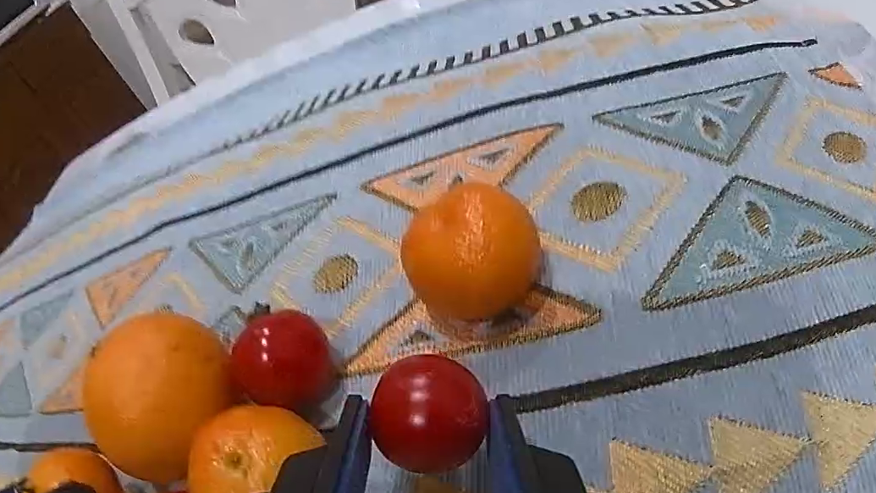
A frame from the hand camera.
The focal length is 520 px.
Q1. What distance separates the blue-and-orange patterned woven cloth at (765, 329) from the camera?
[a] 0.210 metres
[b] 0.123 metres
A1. [b]

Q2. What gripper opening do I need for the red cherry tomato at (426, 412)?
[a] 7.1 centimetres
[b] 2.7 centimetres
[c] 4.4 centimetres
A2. [b]

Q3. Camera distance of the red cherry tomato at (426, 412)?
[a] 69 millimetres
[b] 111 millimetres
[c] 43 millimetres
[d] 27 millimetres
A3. [b]

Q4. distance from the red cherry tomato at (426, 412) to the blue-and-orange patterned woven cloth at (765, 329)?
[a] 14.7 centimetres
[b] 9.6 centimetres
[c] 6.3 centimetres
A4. [b]

